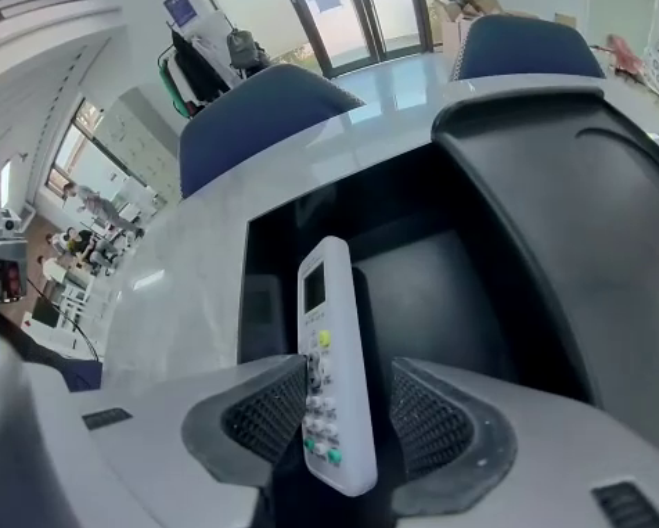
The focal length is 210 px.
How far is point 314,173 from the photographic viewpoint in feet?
0.720

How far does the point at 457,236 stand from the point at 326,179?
14.2 cm

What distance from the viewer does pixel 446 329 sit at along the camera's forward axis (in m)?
0.103

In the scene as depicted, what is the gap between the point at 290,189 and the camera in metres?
0.224

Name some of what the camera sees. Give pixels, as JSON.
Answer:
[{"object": "remote", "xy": [331, 366]}]

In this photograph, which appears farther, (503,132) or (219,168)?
(219,168)

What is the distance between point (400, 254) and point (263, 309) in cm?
9.3

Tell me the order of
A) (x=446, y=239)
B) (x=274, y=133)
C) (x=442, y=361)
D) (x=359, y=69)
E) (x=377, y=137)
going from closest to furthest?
(x=442, y=361) < (x=446, y=239) < (x=377, y=137) < (x=274, y=133) < (x=359, y=69)

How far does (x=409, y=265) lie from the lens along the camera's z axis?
0.128 metres

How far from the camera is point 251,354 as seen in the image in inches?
3.95

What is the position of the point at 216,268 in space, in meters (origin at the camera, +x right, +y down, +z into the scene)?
(-0.121, 0.005, 0.211)

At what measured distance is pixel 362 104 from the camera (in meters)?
0.330

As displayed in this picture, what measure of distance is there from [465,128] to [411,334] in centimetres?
11.6

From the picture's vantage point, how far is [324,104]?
0.330m

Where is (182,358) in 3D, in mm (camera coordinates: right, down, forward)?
(-145, 93, 175)

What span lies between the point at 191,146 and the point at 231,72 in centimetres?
300.5

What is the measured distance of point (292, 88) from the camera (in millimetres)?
316

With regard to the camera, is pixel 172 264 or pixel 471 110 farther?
pixel 172 264
